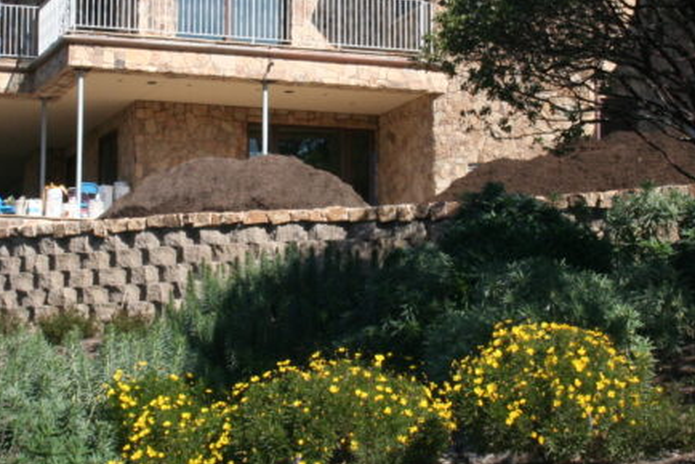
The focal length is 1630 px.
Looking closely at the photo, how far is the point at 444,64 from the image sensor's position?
47.5ft

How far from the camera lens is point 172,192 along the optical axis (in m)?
19.0

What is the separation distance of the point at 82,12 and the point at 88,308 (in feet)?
21.3

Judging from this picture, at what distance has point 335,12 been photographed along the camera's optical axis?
81.1ft

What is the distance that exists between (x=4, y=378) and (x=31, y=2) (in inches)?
700

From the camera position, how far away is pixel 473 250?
1441cm

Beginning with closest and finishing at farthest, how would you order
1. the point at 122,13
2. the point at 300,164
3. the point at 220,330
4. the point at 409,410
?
the point at 409,410, the point at 220,330, the point at 300,164, the point at 122,13

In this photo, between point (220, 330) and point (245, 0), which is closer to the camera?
point (220, 330)

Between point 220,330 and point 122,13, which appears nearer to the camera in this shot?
point 220,330

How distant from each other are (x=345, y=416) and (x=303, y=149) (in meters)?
14.0

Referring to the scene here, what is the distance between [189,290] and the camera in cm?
1687

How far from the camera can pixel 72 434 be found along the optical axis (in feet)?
43.6

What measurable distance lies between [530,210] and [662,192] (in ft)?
4.80

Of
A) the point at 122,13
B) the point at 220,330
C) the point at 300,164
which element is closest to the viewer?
the point at 220,330

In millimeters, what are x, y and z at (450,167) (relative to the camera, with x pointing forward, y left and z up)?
(23940, -1513, 952)

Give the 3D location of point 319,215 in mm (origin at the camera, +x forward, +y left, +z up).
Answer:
(17226, 296, 179)

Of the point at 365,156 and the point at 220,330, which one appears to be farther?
the point at 365,156

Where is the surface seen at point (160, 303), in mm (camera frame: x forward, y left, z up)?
(17684, 2017, -768)

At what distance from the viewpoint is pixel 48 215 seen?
21.9 m

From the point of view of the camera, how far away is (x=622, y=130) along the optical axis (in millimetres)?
21087

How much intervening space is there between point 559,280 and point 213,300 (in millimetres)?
4465

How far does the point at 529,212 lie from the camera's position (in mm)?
14849

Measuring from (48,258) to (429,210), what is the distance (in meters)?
4.96
